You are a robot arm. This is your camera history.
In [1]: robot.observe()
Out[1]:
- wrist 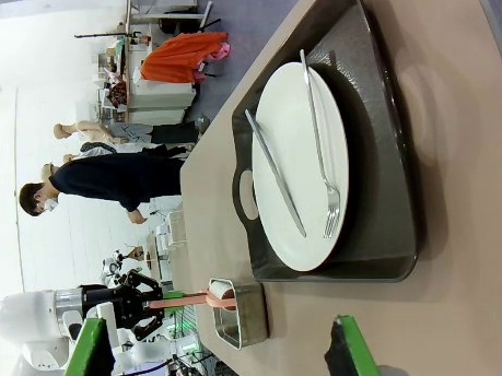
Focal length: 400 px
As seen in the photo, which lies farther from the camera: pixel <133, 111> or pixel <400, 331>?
pixel <133, 111>

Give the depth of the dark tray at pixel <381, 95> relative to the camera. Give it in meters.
0.36 m

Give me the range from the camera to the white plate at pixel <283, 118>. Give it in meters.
0.53 m

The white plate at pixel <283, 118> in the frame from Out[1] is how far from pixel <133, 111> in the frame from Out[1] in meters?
4.04 m

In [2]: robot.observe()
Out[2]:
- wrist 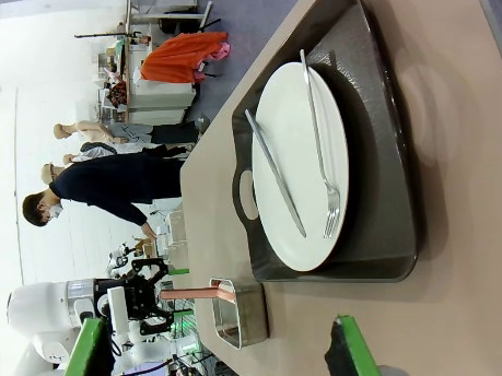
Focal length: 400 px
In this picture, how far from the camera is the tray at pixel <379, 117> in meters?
0.36 m

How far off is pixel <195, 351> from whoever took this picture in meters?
2.13 m

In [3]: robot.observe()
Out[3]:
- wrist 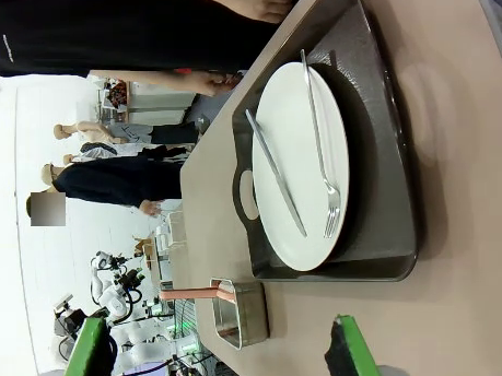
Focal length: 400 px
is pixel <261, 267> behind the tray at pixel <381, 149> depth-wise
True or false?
true

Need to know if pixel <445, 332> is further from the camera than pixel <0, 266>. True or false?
false

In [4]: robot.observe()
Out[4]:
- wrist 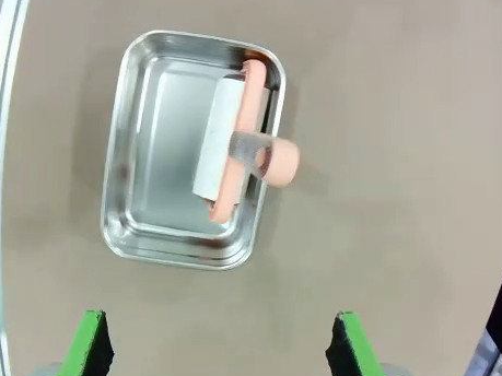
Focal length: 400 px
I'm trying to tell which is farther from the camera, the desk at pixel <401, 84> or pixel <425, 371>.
pixel <425, 371>

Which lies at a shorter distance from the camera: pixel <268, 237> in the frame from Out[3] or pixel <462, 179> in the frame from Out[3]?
pixel <462, 179> in the frame from Out[3]

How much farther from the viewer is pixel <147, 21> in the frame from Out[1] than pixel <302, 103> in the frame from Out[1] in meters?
3.34 m

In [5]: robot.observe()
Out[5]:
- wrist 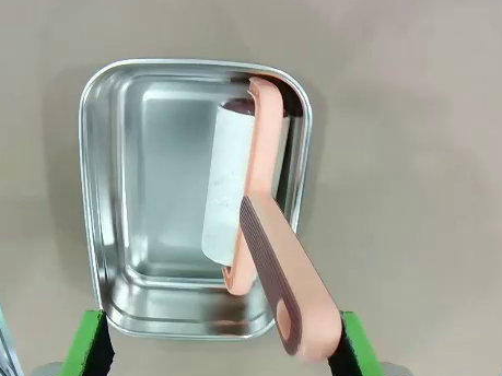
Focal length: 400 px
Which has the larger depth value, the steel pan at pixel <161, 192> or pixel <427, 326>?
pixel <427, 326>

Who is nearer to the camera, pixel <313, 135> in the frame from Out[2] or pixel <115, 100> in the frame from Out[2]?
pixel <313, 135> in the frame from Out[2]

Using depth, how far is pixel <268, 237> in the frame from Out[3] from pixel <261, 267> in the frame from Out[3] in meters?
0.08 m

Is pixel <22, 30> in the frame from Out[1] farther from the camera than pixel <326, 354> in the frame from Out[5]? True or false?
true

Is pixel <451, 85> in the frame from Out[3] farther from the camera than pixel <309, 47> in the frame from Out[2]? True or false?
false

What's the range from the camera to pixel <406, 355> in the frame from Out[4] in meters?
0.43 m

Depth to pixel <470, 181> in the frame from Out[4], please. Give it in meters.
0.40 m

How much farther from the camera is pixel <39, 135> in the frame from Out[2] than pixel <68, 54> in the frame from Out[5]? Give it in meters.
3.89 m

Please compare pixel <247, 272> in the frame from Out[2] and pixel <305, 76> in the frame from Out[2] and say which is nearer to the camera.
pixel <305, 76> in the frame from Out[2]

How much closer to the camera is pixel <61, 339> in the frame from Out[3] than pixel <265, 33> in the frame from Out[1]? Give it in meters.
1.49 m

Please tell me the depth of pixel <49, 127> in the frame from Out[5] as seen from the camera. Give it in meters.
0.25 m

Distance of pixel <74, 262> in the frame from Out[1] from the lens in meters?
4.16 m

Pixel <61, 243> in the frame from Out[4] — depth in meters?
0.36 m

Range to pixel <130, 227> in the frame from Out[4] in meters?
0.35 m

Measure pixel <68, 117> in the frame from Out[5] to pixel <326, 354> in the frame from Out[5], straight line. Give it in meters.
0.23 m

